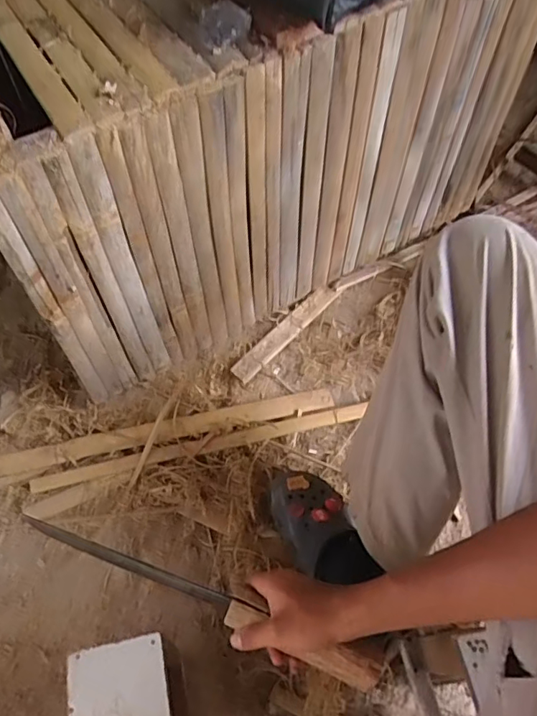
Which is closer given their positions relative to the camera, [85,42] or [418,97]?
[85,42]

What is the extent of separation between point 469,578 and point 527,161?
996 mm

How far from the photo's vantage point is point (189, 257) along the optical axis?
0.716m

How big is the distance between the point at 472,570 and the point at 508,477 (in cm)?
10.4

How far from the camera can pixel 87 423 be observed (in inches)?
31.93

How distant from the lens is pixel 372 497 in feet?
2.004

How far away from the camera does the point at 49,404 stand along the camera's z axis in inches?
31.78

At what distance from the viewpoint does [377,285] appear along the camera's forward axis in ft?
3.156

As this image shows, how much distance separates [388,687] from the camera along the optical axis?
0.632m

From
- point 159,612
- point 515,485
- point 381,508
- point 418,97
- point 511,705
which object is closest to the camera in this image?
point 511,705

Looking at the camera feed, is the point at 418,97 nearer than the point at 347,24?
No

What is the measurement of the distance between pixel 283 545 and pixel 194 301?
0.377 m

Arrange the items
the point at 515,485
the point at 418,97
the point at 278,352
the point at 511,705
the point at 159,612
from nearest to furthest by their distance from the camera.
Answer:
the point at 511,705
the point at 515,485
the point at 159,612
the point at 418,97
the point at 278,352

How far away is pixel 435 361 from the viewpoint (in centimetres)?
53.7

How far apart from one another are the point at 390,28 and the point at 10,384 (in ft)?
2.390

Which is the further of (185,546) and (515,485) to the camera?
(185,546)

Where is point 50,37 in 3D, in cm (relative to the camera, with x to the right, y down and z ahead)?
(-24.7, -35.4, 61.4)

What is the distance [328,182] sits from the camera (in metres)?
0.776

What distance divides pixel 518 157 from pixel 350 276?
1.547 feet

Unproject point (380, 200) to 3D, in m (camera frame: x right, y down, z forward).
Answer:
(0.173, -0.245, 0.890)

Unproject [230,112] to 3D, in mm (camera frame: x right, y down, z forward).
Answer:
(-44, -259, 596)

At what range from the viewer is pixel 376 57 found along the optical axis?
2.178 ft

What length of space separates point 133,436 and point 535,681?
59.1cm
